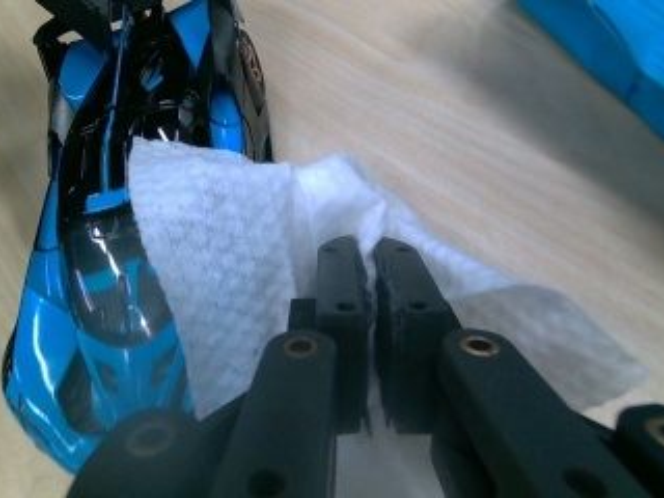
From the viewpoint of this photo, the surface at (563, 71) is thirteen centimetres away.
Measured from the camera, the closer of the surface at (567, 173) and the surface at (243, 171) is the surface at (243, 171).
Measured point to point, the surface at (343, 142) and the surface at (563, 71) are seven centimetres apart.
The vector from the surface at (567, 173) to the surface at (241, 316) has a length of nine centimetres.
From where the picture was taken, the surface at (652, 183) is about eleven centimetres away.
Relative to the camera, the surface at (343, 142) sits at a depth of fourteen centimetres.
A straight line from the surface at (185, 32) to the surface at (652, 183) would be thirteen centimetres long.
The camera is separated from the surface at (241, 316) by nine centimetres.
